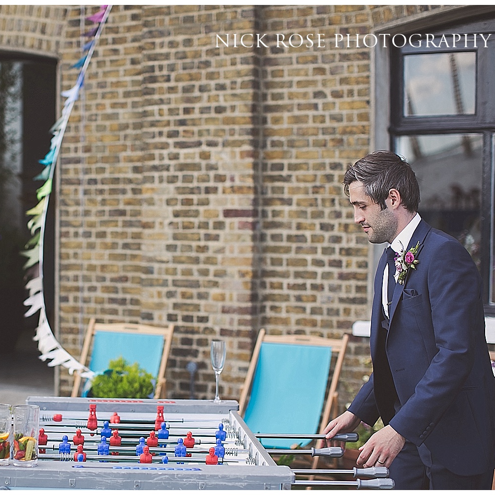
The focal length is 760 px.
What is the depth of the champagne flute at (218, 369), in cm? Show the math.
Opposite edges: (217, 339), (217, 402)
Real size ≈ 27.7 cm
Size in pixels = 402 - 339 = 63 px
Distance = focal length × real size / size in pixels = 760 × 27.7 / 63 = 334.2 cm
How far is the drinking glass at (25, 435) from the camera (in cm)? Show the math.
Opposite edges: (26, 404), (25, 467)
Real size ≈ 19.0 cm
Size in pixels = √((26 - 25)² + (467 - 404)²) = 63 px
Distance = focal length × real size / size in pixels = 760 × 19.0 / 63 = 229.2 cm
